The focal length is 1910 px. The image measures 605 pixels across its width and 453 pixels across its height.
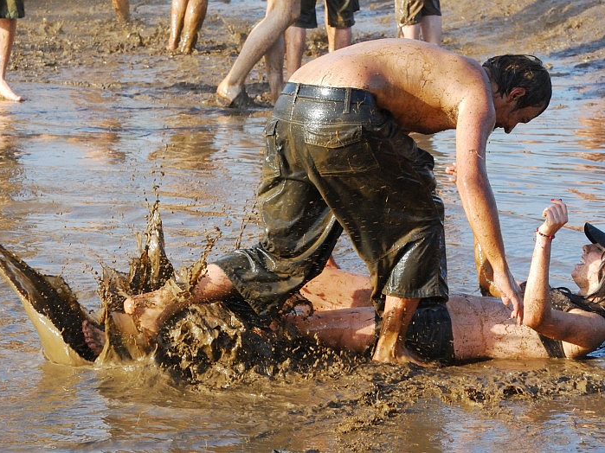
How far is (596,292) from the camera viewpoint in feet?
26.7

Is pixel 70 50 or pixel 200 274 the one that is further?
pixel 70 50

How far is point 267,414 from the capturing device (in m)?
6.54

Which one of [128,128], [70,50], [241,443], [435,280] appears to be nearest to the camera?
[241,443]

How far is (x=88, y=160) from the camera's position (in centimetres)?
1339

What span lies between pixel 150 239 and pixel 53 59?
47.8 ft

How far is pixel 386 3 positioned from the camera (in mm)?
30211

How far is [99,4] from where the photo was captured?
95.6 ft

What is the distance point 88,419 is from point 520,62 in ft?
6.62

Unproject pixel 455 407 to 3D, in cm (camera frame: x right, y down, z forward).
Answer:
(55, 65, 688)

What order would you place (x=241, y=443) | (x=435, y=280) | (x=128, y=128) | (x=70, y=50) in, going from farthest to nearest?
(x=70, y=50), (x=128, y=128), (x=435, y=280), (x=241, y=443)

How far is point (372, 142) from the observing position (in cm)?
665

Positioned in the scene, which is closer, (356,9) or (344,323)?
(344,323)

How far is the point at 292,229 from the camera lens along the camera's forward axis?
282 inches

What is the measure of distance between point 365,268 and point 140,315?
2853 mm

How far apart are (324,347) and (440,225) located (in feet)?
3.17

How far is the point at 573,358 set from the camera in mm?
8055

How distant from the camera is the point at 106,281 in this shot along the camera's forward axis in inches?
299

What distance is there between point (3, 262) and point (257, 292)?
3.32 ft

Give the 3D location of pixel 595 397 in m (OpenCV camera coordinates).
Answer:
(1.10, 0.65, 7.22)

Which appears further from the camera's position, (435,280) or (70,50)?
(70,50)

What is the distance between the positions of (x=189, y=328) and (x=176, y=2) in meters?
15.0

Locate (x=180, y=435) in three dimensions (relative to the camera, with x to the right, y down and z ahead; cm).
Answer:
(-39, 67, 610)
